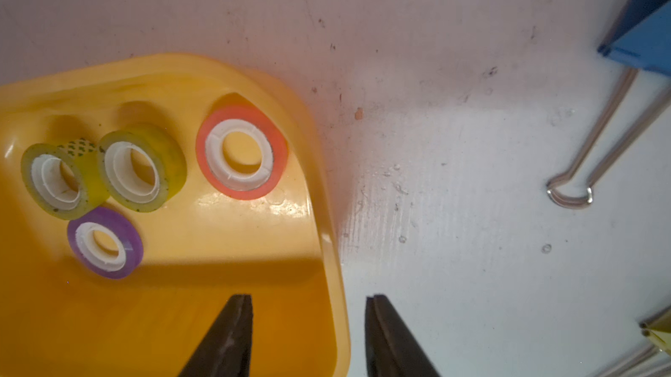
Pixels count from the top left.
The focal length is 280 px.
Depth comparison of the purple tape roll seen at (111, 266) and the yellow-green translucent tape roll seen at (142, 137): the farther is the purple tape roll.
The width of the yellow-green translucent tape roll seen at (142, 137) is 0.05 m.
